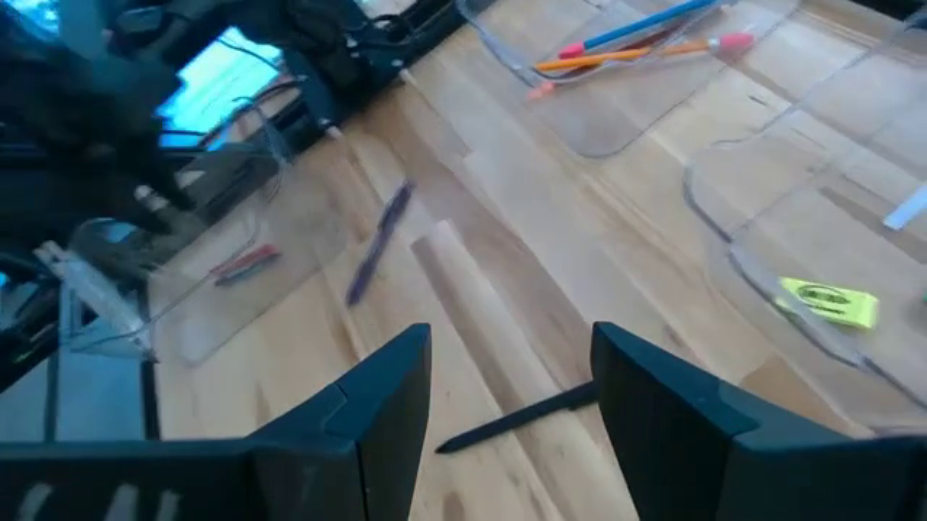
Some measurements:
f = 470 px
Q1. Which side of centre would the yellow eraser appear on in a copy of this photo wrongly mirrored left-to-right twice, right or left?
A1. right

Q2. If the right side of the image is trimmed away right up to the gripper, is the yellow eraser removed?
A2. yes

